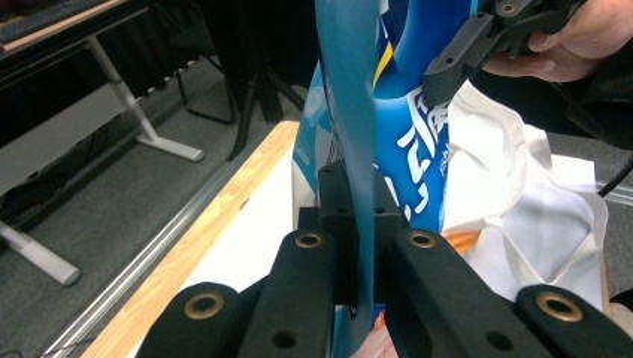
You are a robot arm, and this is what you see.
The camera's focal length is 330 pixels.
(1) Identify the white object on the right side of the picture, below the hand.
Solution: It is a white cloth bag with handles.
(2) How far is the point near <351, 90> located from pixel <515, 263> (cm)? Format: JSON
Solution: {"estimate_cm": 33.5}
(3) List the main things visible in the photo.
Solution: Blue packet, white cloth bag, table, gripper, hand, metal stands
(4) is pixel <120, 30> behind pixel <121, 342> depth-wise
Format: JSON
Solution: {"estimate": true}
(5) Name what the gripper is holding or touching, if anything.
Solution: A blue plastic packet
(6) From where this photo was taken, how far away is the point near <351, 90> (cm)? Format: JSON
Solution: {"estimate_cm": 6.1}
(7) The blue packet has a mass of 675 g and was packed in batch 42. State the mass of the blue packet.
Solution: The blue packet has a mass of 675 g.
